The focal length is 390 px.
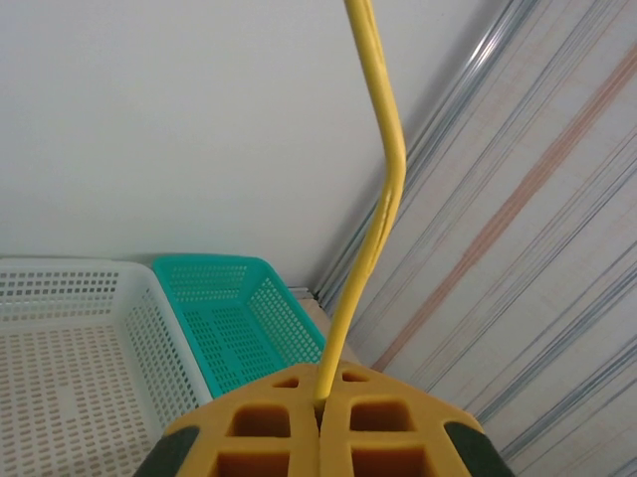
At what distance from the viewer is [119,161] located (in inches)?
24.22

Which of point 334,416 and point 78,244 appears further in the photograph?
point 78,244

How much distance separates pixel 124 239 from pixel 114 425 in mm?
326

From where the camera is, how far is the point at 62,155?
0.56 m

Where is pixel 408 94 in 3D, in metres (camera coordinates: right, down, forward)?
(0.214, -0.322, 0.880)

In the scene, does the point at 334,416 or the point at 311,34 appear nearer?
the point at 334,416

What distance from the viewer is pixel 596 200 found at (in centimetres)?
67.3

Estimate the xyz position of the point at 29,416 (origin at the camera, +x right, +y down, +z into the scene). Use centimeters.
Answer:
(-35.3, 22.4, 47.5)

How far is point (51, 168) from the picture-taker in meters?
0.57

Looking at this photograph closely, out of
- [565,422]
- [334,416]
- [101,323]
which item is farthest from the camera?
[565,422]

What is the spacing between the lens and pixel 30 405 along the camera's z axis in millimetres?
486

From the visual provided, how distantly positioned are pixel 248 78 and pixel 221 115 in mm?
77

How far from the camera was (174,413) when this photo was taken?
52.5cm

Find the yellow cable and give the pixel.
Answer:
(373, 230)

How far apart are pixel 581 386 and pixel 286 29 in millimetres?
786

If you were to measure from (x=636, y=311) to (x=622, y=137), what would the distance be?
0.29m

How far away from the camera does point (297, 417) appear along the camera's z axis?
0.07 m

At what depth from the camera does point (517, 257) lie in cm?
75.5
